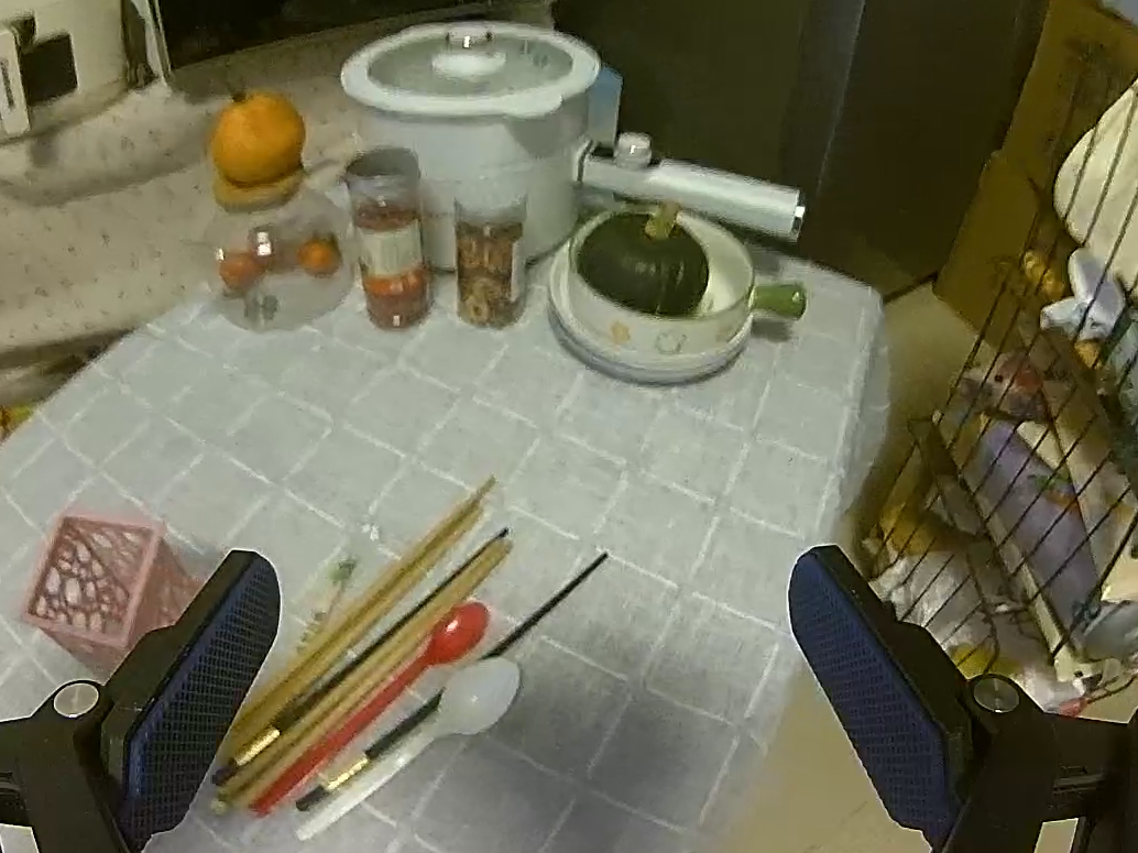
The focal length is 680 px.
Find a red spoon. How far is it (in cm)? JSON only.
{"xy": [456, 635], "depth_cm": 37.6}
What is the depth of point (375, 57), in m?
0.58
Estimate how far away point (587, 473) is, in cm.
47.5
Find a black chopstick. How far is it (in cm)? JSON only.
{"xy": [389, 740], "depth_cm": 33.4}
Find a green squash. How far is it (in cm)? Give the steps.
Position in the image: (645, 263)
Endpoints: (582, 277), (706, 254)
Size in pixels = √((706 - 582)² + (277 - 254)²) = 126 px
True size ≈ 9.6 cm
Depth = focal length · true size / size in pixels = 680 · 9.6 / 126 = 51.8 cm
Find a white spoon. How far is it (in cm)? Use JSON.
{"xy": [474, 700], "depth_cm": 35.6}
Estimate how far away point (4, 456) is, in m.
0.45
